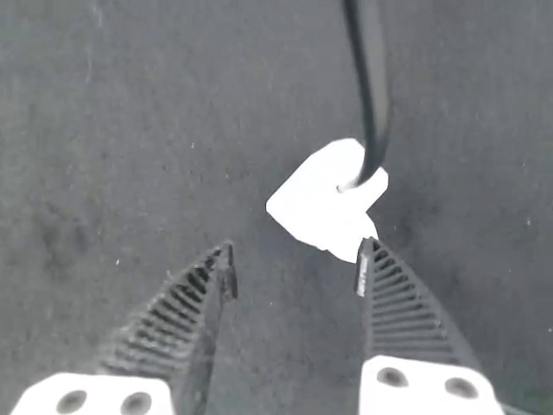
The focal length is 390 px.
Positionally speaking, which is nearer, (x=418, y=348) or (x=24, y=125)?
(x=418, y=348)

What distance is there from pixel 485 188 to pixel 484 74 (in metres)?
0.04

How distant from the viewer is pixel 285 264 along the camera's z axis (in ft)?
0.51

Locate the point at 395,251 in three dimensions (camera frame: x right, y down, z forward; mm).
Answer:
(49, 19, 155)

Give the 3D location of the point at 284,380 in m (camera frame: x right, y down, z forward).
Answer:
(0.005, 0.070, 0.154)

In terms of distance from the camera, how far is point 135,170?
0.15 metres

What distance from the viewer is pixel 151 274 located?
6.02 inches

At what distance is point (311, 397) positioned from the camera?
155mm

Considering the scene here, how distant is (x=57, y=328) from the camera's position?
0.498 feet

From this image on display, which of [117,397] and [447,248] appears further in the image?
[447,248]

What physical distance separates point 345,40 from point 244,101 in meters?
0.05

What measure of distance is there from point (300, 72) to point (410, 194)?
6.5 cm

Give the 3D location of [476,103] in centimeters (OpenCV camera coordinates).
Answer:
(8.1, -3.9, 15.5)

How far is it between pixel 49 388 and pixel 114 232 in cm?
8.4

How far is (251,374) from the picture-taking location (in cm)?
15.4

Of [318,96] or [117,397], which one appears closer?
[117,397]

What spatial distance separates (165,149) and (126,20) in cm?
5.1

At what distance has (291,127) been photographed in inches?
6.05

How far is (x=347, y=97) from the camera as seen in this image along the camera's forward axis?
154mm

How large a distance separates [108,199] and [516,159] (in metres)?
0.16

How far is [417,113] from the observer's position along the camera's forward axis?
0.15m
